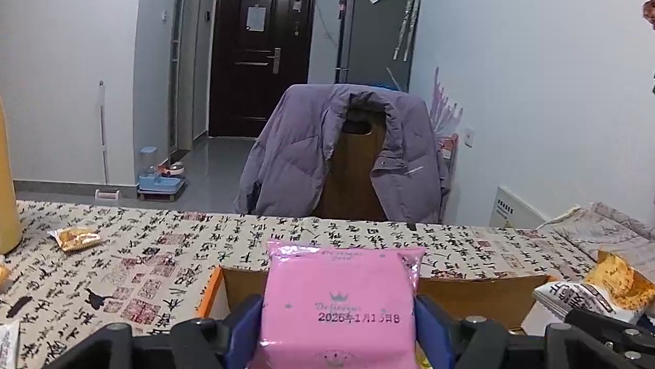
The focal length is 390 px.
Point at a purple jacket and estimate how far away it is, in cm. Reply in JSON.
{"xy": [296, 151], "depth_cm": 110.9}
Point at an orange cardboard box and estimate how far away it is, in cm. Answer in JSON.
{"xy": [474, 296], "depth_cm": 35.4}
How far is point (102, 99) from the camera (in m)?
2.243
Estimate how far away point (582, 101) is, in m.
1.017
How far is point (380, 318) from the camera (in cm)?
13.8
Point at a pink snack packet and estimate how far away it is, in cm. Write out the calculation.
Position in the image: (341, 309)
Edges: (260, 327), (416, 331)
Apparent size = √((416 − 260)² + (331 − 327)²) = 156 px
Physical size ≈ 5.6 cm
Distance = focal length × physical size ÷ apparent size = 390 × 5.6 ÷ 156 = 14.0 cm
